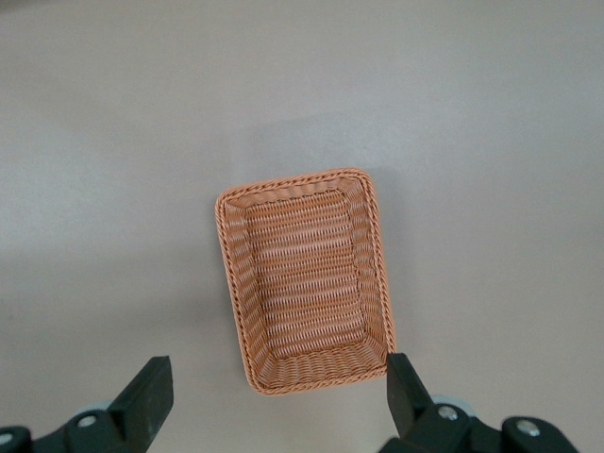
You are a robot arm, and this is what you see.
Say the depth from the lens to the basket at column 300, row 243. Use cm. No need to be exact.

62 centimeters.

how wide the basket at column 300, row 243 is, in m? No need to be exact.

Best guess: 0.24 meters.

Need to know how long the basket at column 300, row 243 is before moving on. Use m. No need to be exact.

It's 0.34 meters long.

